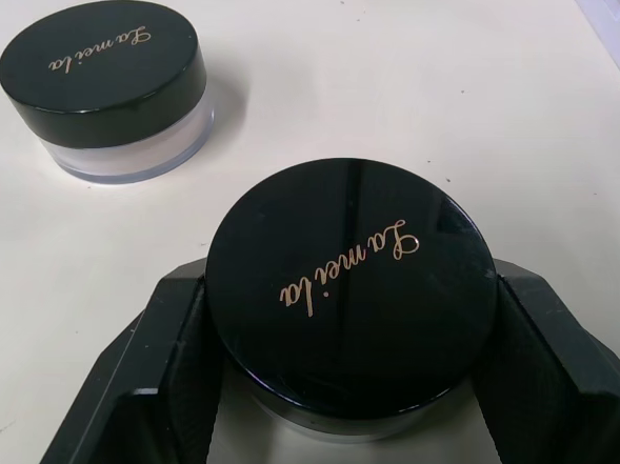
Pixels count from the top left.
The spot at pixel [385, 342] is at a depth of 6.8 centimeters.
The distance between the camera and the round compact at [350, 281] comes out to 7.4 centimeters.
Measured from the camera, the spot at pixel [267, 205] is 8.2 centimeters away.
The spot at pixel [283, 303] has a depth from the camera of 7.1 centimeters.
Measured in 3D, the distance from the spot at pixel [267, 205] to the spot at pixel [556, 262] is 8.2 centimeters.
